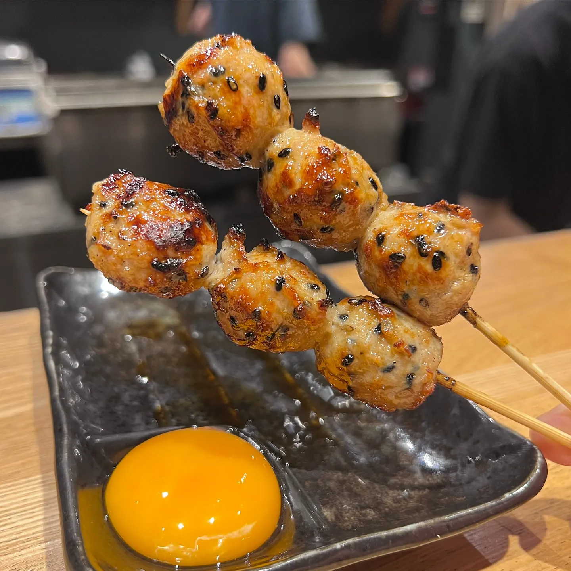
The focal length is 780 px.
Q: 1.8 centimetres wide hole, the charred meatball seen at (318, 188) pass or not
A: No.
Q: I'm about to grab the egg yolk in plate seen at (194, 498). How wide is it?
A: From the image, the width of the egg yolk in plate seen at (194, 498) is estimated at 4.4 centimetres.
